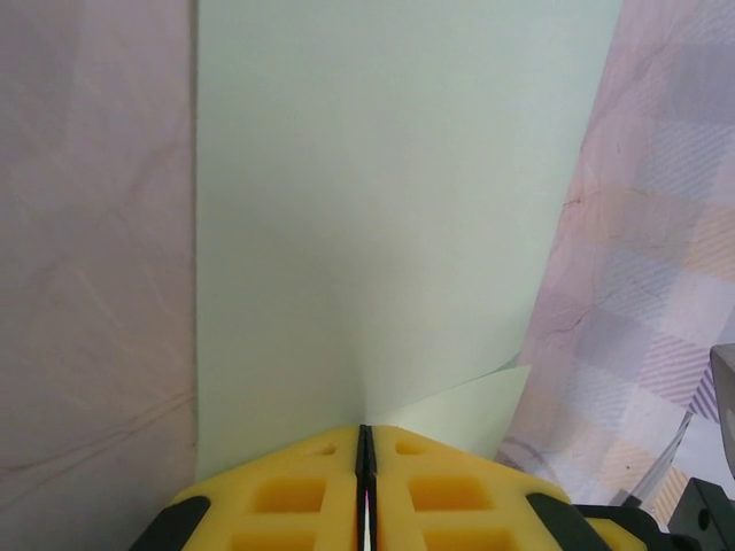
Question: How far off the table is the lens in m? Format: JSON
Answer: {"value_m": 0.05}

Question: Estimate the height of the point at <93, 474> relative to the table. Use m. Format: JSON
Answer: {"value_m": 0.00}

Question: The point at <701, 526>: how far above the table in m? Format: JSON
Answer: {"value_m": 0.05}

